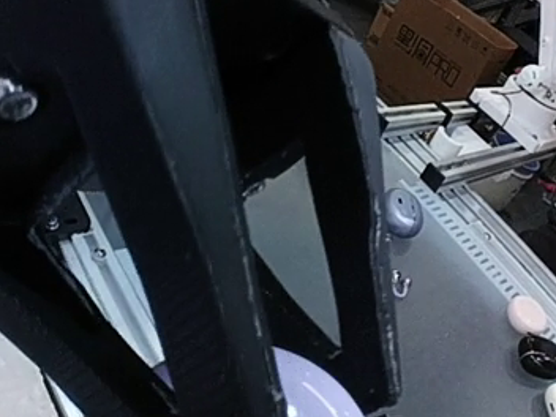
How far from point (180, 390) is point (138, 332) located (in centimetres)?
34.4

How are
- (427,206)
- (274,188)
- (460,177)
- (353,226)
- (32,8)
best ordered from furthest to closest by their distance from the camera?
(460,177) → (427,206) → (274,188) → (353,226) → (32,8)

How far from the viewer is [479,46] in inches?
96.99

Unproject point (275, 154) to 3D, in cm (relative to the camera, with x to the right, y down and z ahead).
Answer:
(0.0, -1.2, 11.9)

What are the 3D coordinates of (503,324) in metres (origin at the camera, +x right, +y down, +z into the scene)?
(0.237, 0.123, 0.548)

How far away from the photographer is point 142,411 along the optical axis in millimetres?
69

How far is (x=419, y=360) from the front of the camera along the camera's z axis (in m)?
0.470

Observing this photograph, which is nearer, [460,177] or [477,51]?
[460,177]

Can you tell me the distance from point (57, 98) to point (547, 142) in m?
0.959

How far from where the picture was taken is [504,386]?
0.483 m

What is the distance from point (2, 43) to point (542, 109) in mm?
957

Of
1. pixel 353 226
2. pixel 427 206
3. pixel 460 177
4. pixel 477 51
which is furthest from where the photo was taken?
pixel 477 51

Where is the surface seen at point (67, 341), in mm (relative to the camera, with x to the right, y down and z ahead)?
(-28, 19, 71)

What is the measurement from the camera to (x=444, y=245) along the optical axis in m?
0.610

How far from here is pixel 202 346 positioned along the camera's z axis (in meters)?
0.062

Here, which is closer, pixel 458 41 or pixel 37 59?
pixel 37 59

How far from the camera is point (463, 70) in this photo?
8.351 feet

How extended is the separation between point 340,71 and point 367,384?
0.200 ft

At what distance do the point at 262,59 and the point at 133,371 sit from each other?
0.231ft

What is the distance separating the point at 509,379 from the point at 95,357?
1.667ft

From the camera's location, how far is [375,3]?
11.298 ft

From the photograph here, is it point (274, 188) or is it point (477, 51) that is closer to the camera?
point (274, 188)

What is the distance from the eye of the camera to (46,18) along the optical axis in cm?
5.7
